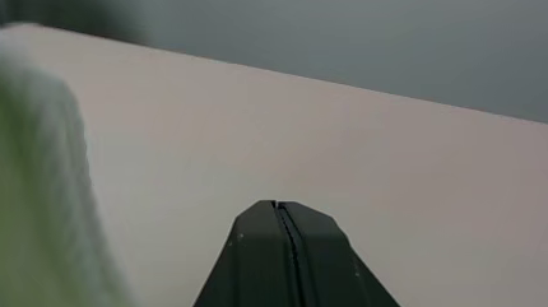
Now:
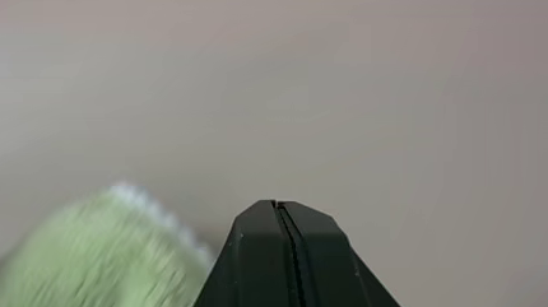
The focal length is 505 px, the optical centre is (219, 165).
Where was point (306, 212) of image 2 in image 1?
on the gripper
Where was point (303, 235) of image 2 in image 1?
on the gripper
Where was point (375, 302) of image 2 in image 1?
on the gripper
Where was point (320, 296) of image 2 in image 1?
on the gripper
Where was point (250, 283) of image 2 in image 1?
on the gripper
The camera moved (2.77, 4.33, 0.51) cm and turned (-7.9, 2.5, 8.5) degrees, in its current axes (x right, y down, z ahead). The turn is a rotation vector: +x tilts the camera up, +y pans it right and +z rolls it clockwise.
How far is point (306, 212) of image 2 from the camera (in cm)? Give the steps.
Match in image 1: it moves with the camera, so can't triangulate
Estimated depth ≈ 8.1 cm
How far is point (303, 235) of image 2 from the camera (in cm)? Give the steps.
Match in image 1: it moves with the camera, so can't triangulate
Estimated depth ≈ 7.4 cm
